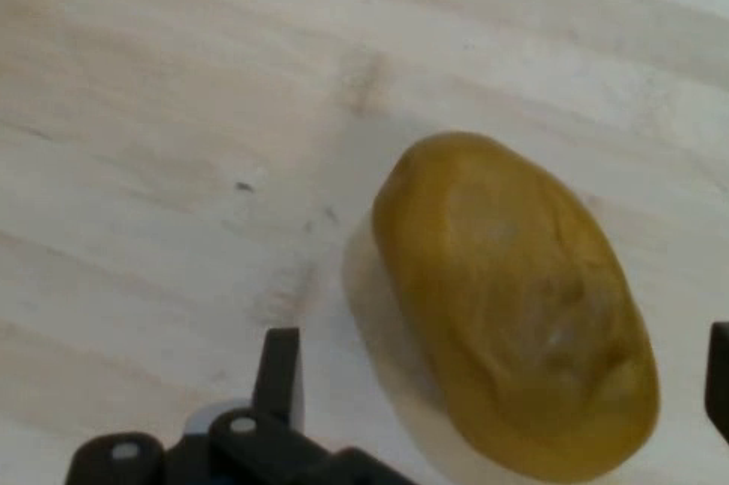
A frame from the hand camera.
Taking x to grow rightward, would the offset dx = x_object - x_centre for the board at [148, 107] be positive or negative? Answer: negative
Would a person facing the camera need to reach to their left to get the potato? Answer: yes
